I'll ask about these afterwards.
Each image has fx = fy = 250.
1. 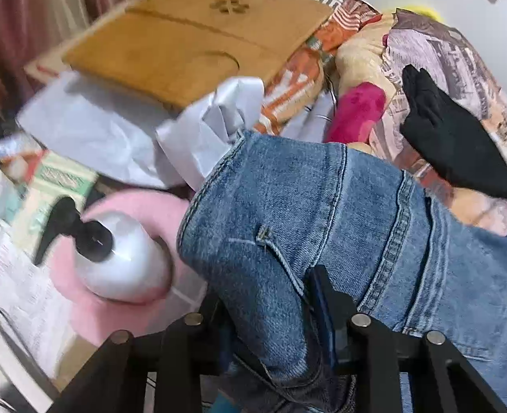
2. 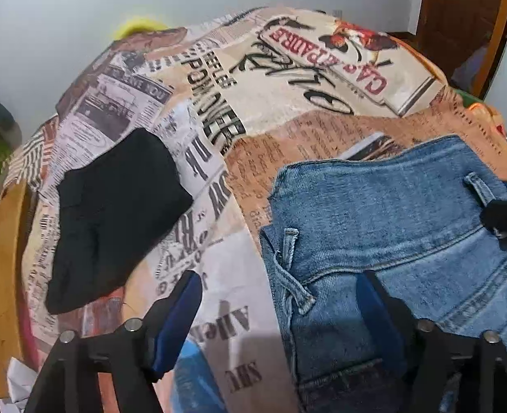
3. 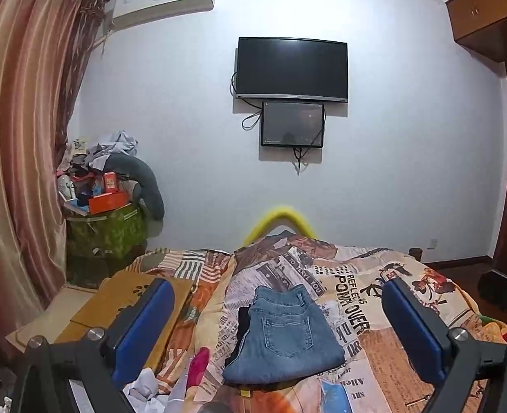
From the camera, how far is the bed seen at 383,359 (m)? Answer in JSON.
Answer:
{"estimate_m": 0.387}
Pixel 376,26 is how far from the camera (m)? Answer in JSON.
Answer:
{"estimate_m": 1.356}
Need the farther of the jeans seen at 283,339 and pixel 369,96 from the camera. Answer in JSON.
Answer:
{"estimate": "pixel 369,96"}
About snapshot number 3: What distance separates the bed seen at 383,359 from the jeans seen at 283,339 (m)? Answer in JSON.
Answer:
{"estimate_m": 0.229}
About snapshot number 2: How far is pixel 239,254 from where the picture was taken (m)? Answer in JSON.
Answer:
{"estimate_m": 0.180}
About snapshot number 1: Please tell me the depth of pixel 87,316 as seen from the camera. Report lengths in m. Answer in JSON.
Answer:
{"estimate_m": 0.203}
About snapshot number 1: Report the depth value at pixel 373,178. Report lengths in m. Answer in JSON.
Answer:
{"estimate_m": 0.137}
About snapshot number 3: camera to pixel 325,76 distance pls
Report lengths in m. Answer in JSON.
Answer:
{"estimate_m": 1.437}
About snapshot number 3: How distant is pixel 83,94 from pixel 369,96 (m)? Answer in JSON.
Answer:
{"estimate_m": 2.269}
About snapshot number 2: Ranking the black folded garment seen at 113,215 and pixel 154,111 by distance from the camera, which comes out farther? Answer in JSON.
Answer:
{"estimate": "pixel 154,111"}
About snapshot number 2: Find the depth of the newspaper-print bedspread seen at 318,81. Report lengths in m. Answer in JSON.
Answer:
{"estimate_m": 0.304}
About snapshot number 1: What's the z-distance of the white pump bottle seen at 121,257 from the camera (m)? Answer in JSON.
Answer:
{"estimate_m": 0.163}
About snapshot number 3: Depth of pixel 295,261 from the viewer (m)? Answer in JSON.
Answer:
{"estimate_m": 0.864}
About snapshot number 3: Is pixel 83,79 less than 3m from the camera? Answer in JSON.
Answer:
{"estimate": true}
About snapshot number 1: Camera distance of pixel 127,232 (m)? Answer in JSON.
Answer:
{"estimate_m": 0.173}
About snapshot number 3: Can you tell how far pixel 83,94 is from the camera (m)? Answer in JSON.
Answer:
{"estimate_m": 1.618}
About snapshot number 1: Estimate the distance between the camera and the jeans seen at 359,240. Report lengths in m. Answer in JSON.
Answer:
{"estimate_m": 0.118}
